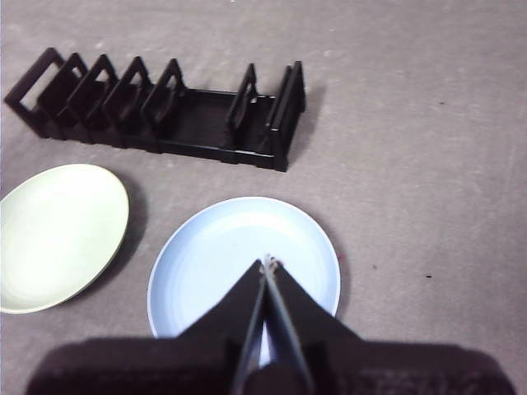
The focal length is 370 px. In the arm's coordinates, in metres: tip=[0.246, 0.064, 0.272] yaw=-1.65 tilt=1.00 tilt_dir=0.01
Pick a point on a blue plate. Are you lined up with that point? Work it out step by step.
Blue plate: at (222, 248)
Spot straight below the gripper: (304, 388)
Error right in the picture ≈ -0.088 m
Error up in the picture ≈ 0.147 m
Picture right, in the arm's axes = (cos(yaw), sin(yaw)) = (cos(-1.65), sin(-1.65)) = (-0.079, -0.997)
Picture up, in the arm's axes = (-sin(yaw), cos(yaw)) = (0.997, -0.079)
Move = error right · picture right + error up · picture up = -0.088 · (-0.079, -0.997) + 0.147 · (0.997, -0.079) = (0.154, 0.076) m
New position = tip + move = (0.246, 0.064) + (0.154, 0.076) = (0.400, 0.140) m
Distance to move = √(0.154² + 0.076²) = 0.172 m
Lined up (within 0.02 m)? 0.172 ≥ 0.02, so no
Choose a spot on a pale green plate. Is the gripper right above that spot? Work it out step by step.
Pale green plate: at (57, 235)
Spot straight below the gripper: (304, 388)
Error right in the picture ≈ -0.306 m
Error up in the picture ≈ 0.177 m
Picture right, in the arm's axes = (cos(yaw), sin(yaw)) = (cos(-1.65), sin(-1.65)) = (-0.079, -0.997)
Picture up, in the arm's axes = (-sin(yaw), cos(yaw)) = (0.997, -0.079)
Move = error right · picture right + error up · picture up = -0.306 · (-0.079, -0.997) + 0.177 · (0.997, -0.079) = (0.201, 0.291) m
New position = tip + move = (0.246, 0.064) + (0.201, 0.291) = (0.447, 0.355) m
Distance to move = √(0.201² + 0.291²) = 0.354 m
Lined up (within 0.02 m)? 0.354 ≥ 0.02, so no
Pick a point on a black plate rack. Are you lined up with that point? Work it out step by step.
Black plate rack: at (165, 112)
Spot straight below the gripper: (304, 388)
Error right in the picture ≈ -0.181 m
Error up in the picture ≈ 0.350 m
Picture right, in the arm's axes = (cos(yaw), sin(yaw)) = (cos(-1.65), sin(-1.65)) = (-0.079, -0.997)
Picture up, in the arm's axes = (-sin(yaw), cos(yaw)) = (0.997, -0.079)
Move = error right · picture right + error up · picture up = -0.181 · (-0.079, -0.997) + 0.350 · (0.997, -0.079) = (0.363, 0.153) m
New position = tip + move = (0.246, 0.064) + (0.363, 0.153) = (0.609, 0.217) m
Distance to move = √(0.363² + 0.153²) = 0.394 m
Lined up (within 0.02 m)? 0.394 ≥ 0.02, so no
